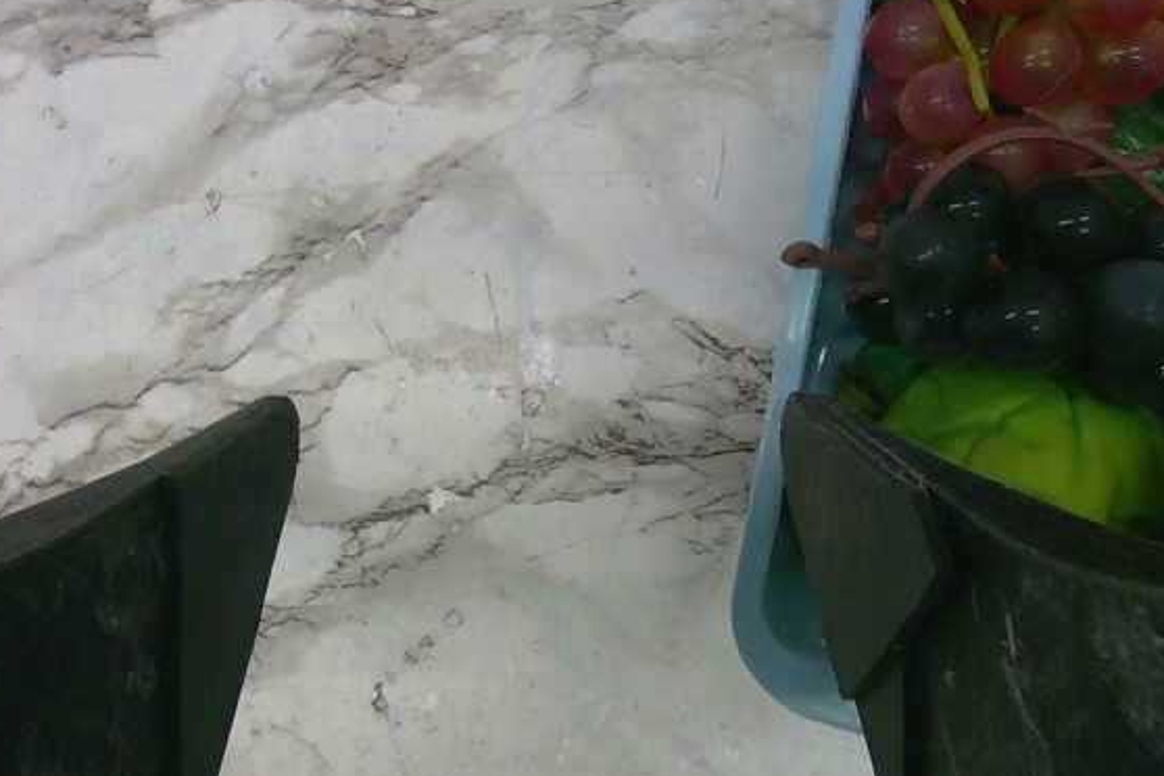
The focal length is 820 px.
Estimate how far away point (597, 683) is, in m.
0.245
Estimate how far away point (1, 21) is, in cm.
31.7
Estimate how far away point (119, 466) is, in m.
0.286
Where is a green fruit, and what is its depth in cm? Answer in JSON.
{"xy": [1098, 459], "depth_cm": 15.3}
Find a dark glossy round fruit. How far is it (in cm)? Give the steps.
Position in the image: (1023, 330)
Endpoints: (1024, 268), (1024, 372)
Apparent size = 372 − 268 = 104 px
Actual size ≈ 1.8 cm
Distance from the camera = focal length × actual size ÷ apparent size = 820 × 1.8 ÷ 104 = 14.2 cm
